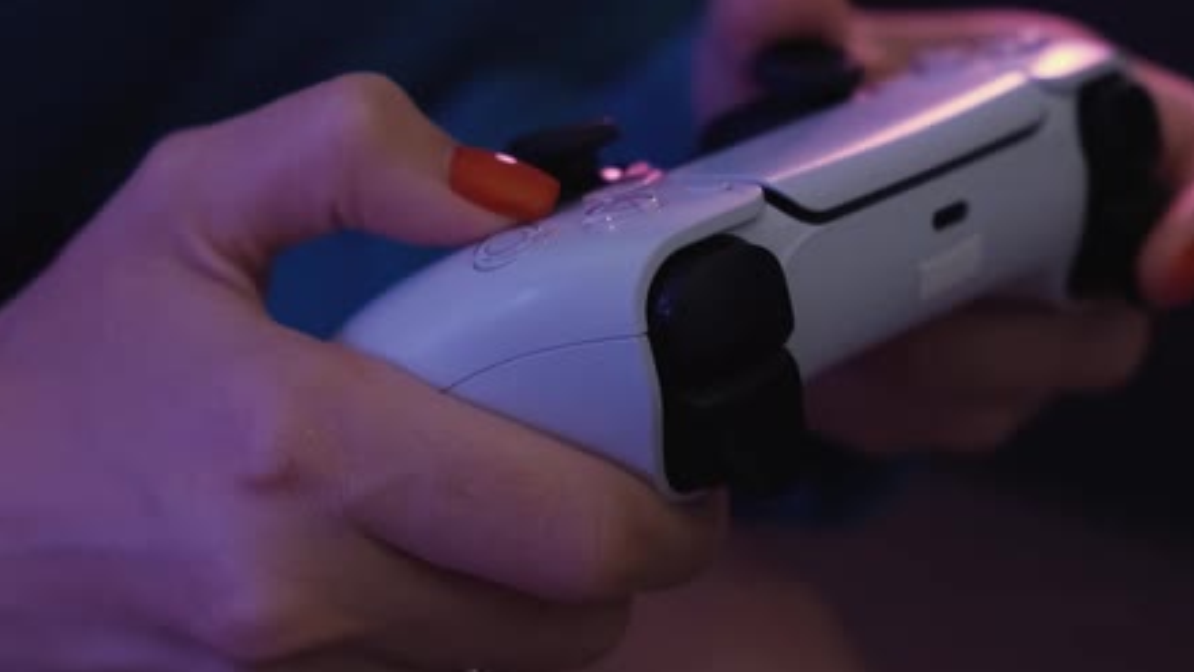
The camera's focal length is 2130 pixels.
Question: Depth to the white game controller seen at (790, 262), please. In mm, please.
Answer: Roughly 355mm from the viewpoint.

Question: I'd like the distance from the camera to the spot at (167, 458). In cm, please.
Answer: Around 34.1cm.

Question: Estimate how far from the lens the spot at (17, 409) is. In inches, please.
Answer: About 14.0in from the camera.

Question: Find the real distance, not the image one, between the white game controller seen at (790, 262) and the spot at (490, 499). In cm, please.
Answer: Roughly 6.4cm in a straight line.

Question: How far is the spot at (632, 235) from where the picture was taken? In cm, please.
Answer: About 33.8cm from the camera.

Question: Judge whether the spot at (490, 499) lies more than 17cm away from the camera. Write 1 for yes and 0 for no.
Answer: 1

